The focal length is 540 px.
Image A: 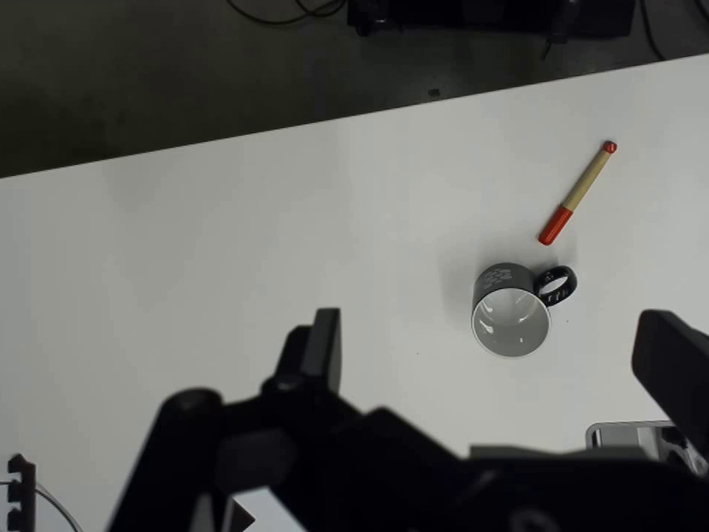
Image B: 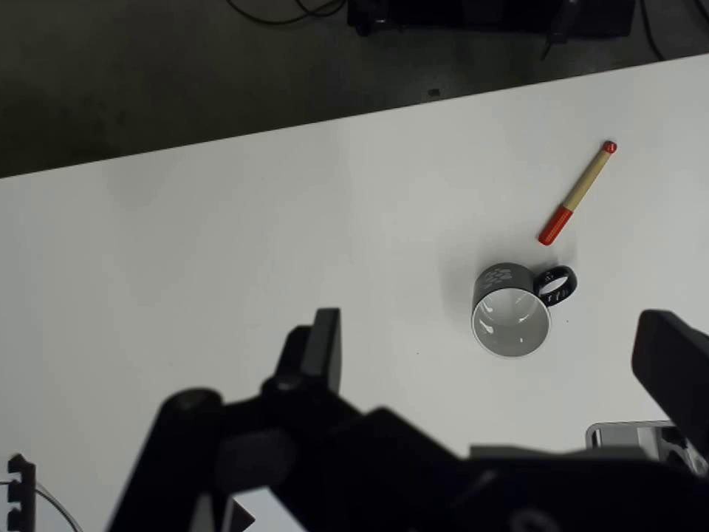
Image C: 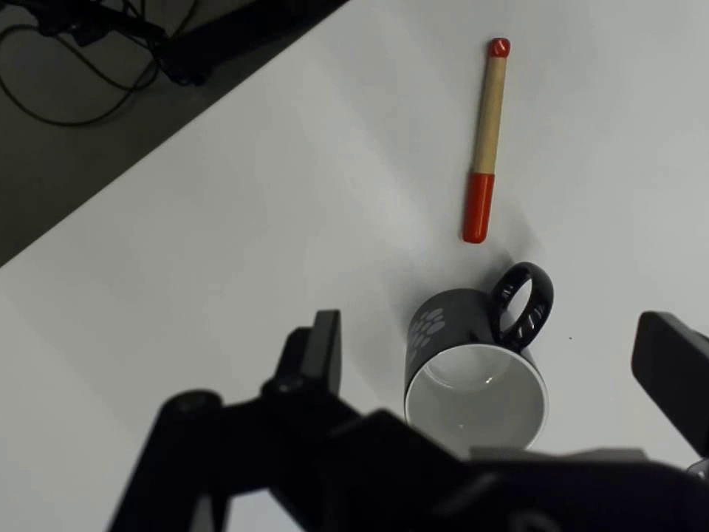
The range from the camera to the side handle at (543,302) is 13 inches.
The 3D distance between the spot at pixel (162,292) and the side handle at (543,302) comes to 12 inches.
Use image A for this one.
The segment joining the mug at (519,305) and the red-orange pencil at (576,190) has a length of 6 inches.
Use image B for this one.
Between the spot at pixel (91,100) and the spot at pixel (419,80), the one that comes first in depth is the spot at pixel (419,80).
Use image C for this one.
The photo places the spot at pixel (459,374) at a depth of 16 inches.
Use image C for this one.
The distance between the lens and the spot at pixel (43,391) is 19 inches.
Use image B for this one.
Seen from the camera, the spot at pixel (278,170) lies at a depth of 28 inches.
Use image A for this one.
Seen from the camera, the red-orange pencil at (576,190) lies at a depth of 24 inches.
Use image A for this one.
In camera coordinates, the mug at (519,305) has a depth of 26 inches.
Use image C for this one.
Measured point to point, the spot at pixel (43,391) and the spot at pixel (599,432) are 19 inches apart.
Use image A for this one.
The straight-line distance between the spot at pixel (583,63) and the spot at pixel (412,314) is 38 inches.
